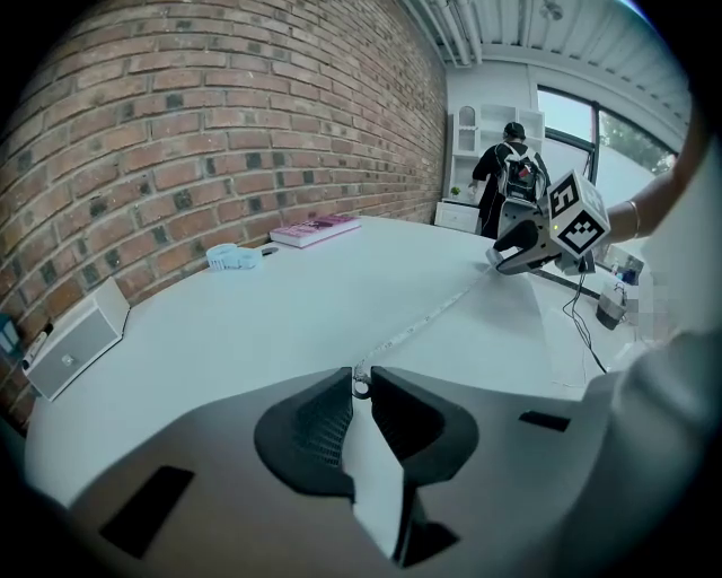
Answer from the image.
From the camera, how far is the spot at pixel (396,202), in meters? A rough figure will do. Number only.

1.03

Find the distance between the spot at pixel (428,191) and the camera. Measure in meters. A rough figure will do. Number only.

1.49

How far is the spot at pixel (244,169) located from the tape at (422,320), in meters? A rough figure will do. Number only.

0.51

